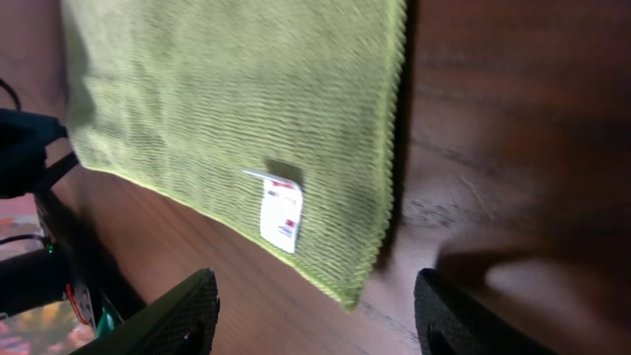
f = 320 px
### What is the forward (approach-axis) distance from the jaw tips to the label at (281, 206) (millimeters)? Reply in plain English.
The along-axis distance from the fingertips to the label at (281, 206) works out to 44 mm.

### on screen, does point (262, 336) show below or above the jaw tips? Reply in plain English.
In the photo, point (262, 336) is below the jaw tips.

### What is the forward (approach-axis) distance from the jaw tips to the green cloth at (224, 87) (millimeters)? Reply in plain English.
The along-axis distance from the fingertips to the green cloth at (224, 87) works out to 73 mm.

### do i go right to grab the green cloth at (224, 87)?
No

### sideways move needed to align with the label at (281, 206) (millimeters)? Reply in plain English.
Measured sideways from the fingers, the position of the label at (281, 206) is 13 mm to the left.

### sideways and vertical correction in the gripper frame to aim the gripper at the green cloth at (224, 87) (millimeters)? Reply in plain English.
The sideways and vertical offset from the gripper's axis to the green cloth at (224, 87) is 40 mm to the left and 48 mm up.

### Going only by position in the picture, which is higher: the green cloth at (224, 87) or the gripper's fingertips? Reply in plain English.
In the picture, the green cloth at (224, 87) appears higher than the gripper's fingertips.

